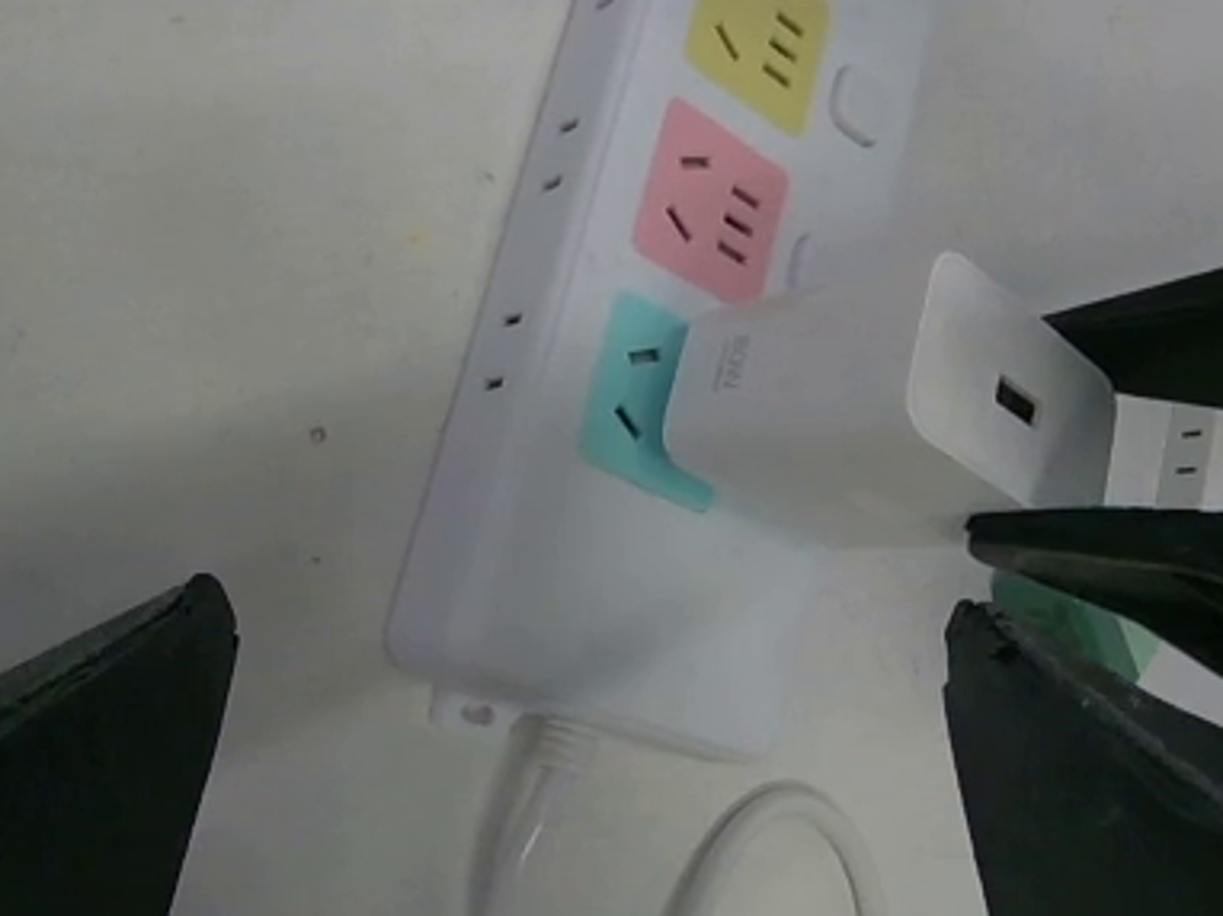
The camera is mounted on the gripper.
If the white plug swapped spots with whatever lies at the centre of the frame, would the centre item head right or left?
right
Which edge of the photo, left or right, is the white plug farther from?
left
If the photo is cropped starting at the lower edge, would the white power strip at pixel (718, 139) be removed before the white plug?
no
